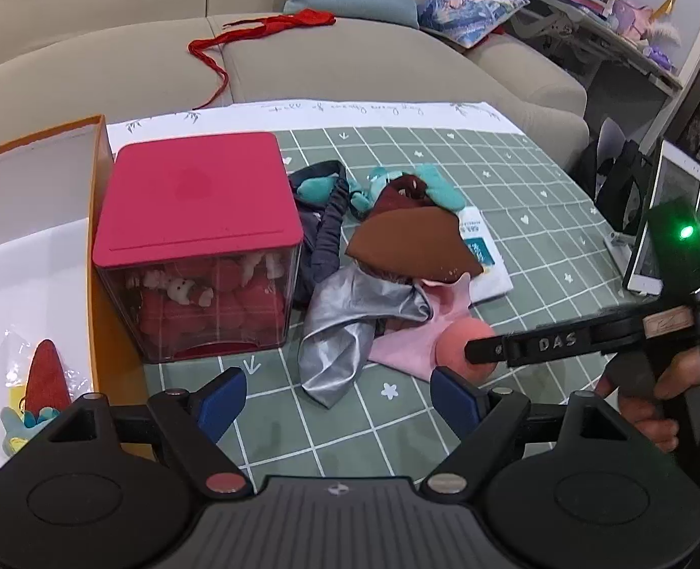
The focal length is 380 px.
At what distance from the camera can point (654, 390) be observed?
166 mm

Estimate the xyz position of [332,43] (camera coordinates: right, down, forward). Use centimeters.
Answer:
(-3.5, -54.3, 72.5)

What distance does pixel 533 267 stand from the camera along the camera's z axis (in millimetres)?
409

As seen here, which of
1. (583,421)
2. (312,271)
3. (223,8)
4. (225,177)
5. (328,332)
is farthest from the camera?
(223,8)

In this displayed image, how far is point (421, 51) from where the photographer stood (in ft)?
2.754

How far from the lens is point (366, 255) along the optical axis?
305 millimetres

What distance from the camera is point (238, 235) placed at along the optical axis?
0.195 metres

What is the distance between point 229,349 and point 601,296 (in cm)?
43.8

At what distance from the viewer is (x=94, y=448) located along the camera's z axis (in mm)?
60

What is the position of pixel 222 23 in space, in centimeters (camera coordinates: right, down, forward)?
(-32.2, -67.2, 76.1)

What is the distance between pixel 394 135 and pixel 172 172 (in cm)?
38.7

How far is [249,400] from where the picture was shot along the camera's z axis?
258 mm

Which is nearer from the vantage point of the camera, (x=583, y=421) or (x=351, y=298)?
(x=583, y=421)

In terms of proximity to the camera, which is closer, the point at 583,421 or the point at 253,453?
the point at 583,421

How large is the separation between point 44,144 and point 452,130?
578 mm

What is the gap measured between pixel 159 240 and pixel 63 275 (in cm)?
18.8

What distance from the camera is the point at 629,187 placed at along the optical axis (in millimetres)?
862

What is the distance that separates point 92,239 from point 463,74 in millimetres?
907

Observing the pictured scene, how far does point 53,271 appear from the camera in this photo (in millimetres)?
275

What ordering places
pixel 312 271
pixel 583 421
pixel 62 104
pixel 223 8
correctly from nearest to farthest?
pixel 583 421, pixel 312 271, pixel 62 104, pixel 223 8

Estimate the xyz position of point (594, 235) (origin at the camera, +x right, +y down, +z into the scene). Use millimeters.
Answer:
(378, -76, 492)

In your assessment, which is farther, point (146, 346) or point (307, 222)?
point (307, 222)

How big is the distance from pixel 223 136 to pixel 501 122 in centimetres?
60.7
